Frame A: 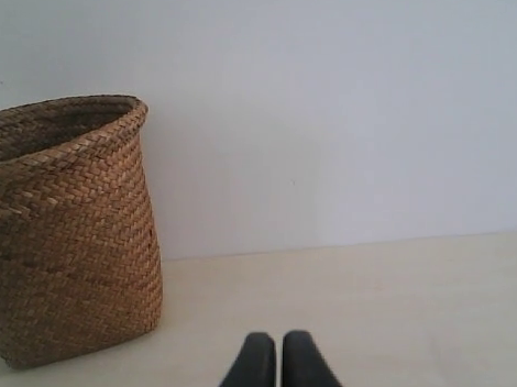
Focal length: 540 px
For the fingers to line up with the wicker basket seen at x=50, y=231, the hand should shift 212 millimeters left.
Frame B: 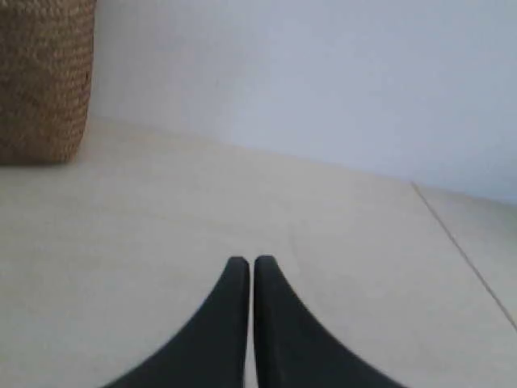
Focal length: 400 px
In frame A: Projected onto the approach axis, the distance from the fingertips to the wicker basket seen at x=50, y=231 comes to 371 millimeters.
